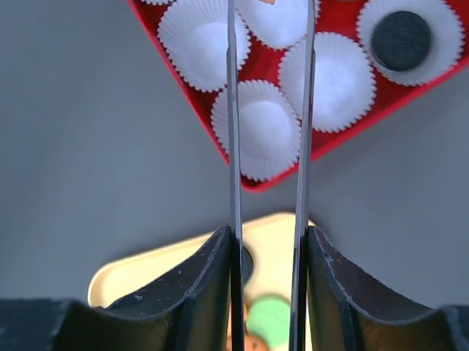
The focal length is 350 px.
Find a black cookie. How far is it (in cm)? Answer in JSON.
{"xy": [401, 39], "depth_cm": 27.4}
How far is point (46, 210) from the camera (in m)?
0.33
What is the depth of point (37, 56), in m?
0.32
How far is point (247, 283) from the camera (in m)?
0.30
